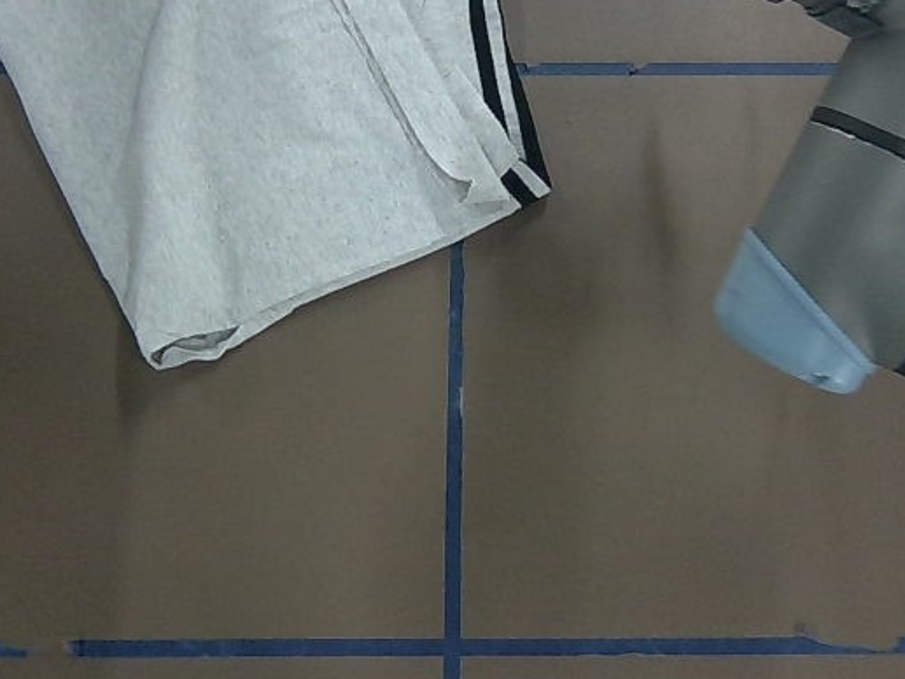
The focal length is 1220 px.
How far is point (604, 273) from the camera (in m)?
0.845
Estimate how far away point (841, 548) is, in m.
0.785
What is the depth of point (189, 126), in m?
0.862
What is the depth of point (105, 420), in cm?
80.1
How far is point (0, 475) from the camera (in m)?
0.790
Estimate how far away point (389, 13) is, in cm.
89.2
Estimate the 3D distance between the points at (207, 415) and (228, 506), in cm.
6.1
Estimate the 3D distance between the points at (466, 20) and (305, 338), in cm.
26.2
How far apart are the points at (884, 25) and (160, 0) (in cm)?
55.9
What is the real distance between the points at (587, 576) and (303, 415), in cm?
21.0
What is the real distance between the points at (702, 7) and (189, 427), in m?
0.479
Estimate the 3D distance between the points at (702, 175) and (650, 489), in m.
0.223
